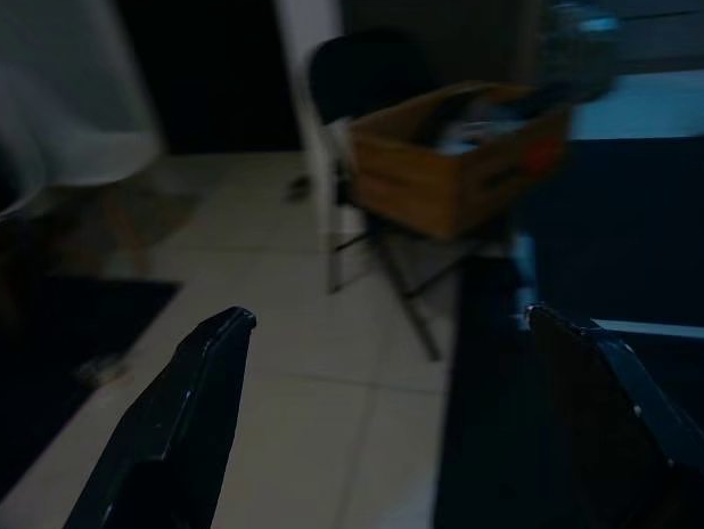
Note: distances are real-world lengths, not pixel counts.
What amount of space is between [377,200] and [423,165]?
0.148 metres

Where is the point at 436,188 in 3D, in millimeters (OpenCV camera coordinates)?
(159, -141, 865)

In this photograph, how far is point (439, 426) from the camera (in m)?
1.018

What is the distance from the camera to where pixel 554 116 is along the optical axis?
0.937 m

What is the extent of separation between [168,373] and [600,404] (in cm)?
7.6

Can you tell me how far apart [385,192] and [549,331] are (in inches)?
34.22

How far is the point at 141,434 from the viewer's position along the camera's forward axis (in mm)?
67

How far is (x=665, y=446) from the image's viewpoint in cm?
6.5

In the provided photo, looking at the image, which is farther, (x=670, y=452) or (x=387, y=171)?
(x=387, y=171)

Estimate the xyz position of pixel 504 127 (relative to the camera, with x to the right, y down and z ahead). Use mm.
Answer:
(318, -287, 964)

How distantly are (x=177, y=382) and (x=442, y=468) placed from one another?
0.946 metres

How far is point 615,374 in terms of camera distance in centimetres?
7.4

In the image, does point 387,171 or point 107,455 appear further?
point 387,171

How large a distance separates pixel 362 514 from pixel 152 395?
3.184ft

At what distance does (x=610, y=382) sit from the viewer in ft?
0.250

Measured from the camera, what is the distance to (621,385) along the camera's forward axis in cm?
7.3

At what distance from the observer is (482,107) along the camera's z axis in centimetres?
101.3

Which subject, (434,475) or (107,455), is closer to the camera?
(107,455)

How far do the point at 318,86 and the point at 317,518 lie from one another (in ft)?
3.004

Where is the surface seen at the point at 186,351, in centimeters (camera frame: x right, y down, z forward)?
(-3.1, 1.6, 8.7)

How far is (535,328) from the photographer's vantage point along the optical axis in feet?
0.354
